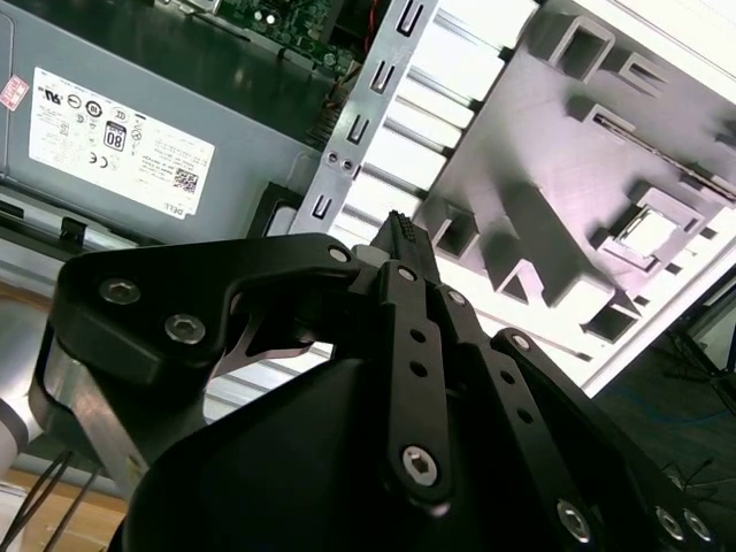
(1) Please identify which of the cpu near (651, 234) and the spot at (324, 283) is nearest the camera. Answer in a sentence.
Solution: That would be the spot at (324, 283).
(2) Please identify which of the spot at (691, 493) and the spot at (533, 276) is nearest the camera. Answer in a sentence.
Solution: That would be the spot at (533, 276).
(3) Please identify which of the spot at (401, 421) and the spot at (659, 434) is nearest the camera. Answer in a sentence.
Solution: That would be the spot at (401, 421).
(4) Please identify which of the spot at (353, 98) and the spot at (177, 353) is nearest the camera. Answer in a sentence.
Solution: That would be the spot at (177, 353).
